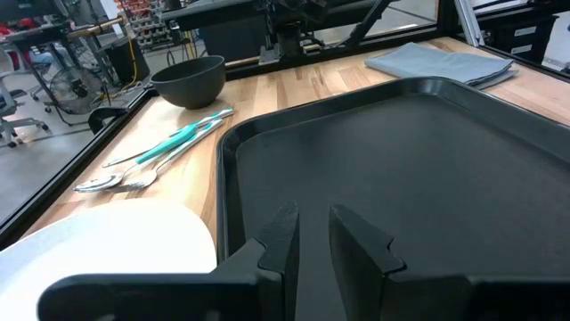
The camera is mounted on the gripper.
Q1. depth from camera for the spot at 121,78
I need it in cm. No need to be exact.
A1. 365

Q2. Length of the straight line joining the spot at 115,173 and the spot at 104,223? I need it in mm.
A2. 122

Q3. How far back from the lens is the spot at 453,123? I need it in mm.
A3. 375

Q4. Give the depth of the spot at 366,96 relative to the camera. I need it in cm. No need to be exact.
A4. 45

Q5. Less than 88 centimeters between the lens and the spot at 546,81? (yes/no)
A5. yes

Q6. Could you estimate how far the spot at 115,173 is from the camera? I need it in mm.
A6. 432

